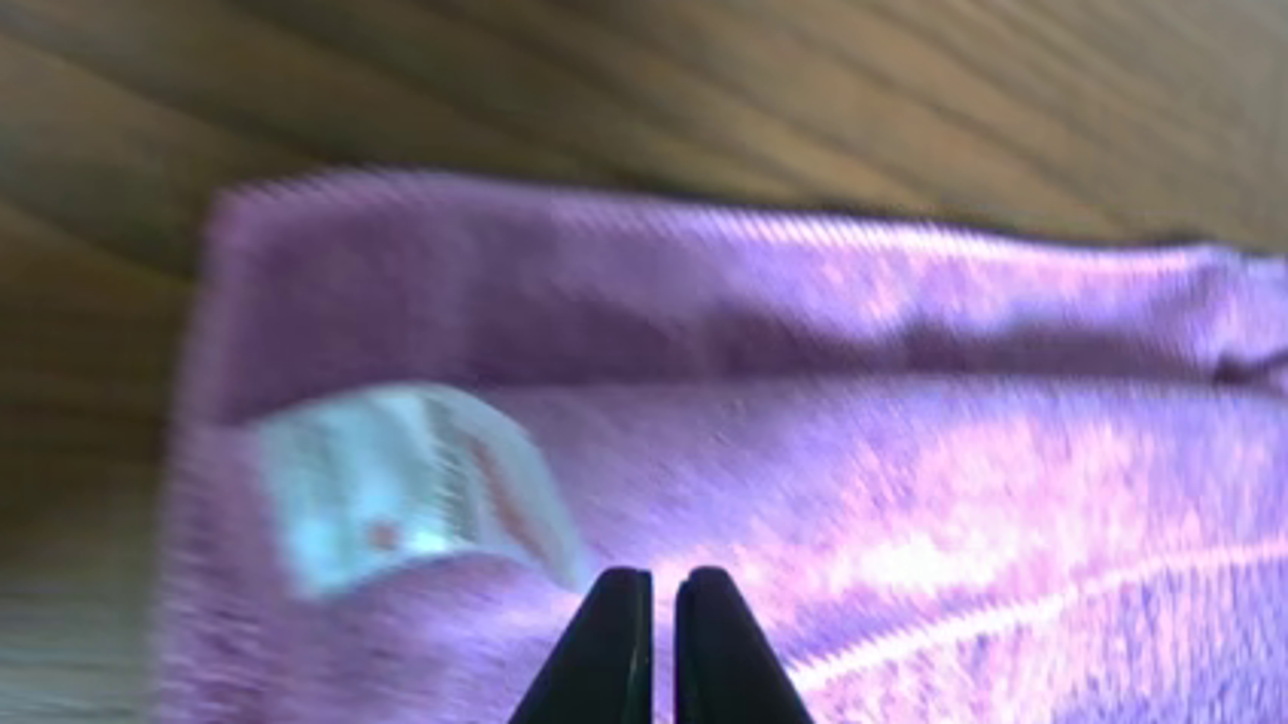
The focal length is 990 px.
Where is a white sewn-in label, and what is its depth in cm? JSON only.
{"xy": [409, 479], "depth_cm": 12.1}
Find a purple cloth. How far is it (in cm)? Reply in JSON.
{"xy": [1036, 463], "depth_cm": 18.2}
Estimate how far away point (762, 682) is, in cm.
6.9
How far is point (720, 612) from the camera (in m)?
0.081
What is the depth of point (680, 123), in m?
0.160
